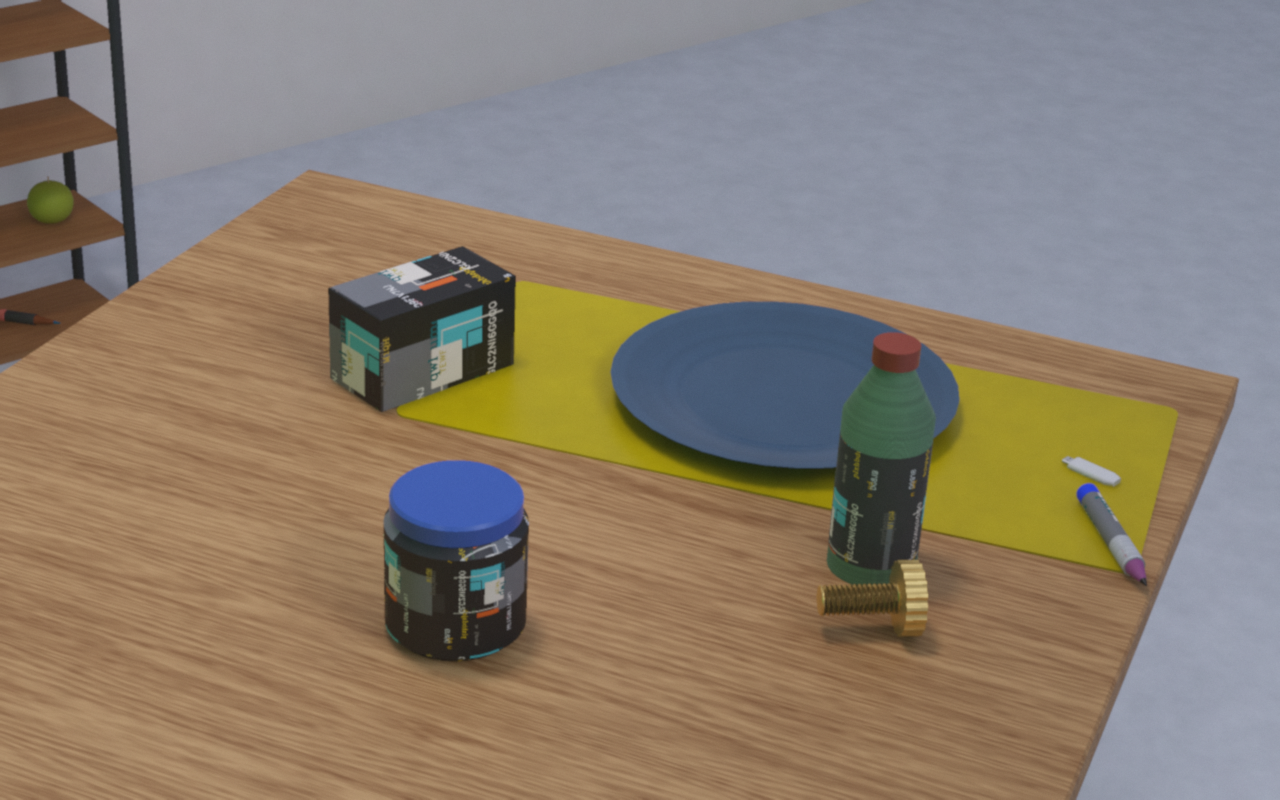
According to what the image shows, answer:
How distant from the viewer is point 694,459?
155.2cm

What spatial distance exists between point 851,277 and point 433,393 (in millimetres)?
2275

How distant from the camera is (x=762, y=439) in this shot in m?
1.573

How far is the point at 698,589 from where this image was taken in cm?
141.0

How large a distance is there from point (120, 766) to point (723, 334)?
2.128 ft

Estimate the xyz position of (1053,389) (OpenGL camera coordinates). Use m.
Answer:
(0.316, 0.008, -1.670)

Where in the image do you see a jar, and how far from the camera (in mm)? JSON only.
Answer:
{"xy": [455, 560], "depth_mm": 1286}

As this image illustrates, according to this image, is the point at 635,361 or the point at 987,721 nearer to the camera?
the point at 987,721

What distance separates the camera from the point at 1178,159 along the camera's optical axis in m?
4.376

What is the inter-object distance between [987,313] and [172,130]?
5.009ft

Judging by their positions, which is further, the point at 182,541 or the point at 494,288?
the point at 494,288

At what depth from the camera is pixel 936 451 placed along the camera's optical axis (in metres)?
1.578

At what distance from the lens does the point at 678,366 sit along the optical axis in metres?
1.659

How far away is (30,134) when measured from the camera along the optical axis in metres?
3.350

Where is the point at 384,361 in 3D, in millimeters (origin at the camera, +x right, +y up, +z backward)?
(-184, 28, -1571)

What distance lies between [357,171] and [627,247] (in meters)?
2.343

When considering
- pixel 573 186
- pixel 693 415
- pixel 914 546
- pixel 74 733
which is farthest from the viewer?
pixel 573 186

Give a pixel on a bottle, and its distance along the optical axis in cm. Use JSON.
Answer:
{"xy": [882, 466], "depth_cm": 137.6}

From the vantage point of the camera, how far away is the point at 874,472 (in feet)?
4.525
